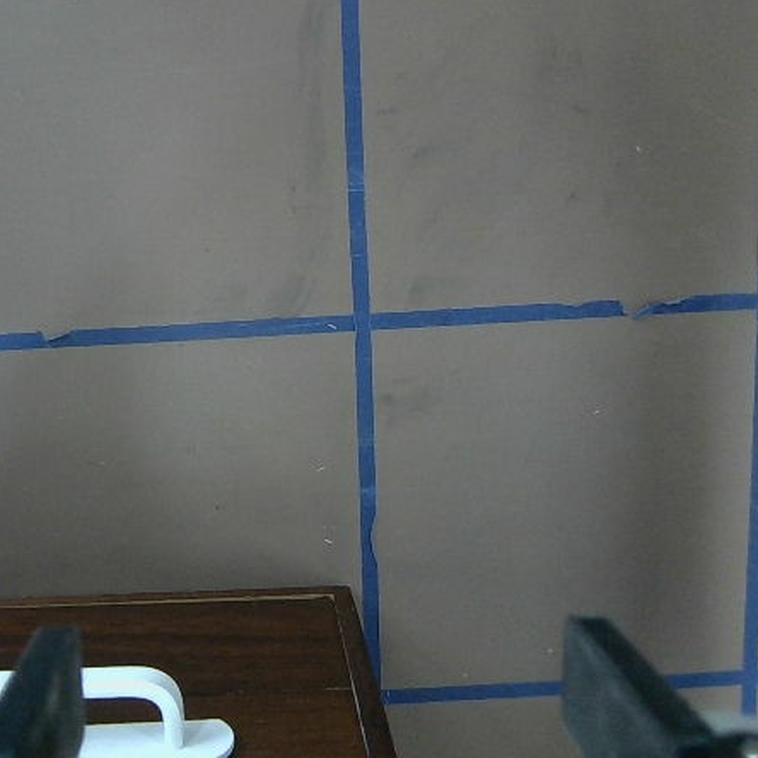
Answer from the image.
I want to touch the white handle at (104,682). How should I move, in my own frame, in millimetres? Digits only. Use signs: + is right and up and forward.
(-75, -91, 153)
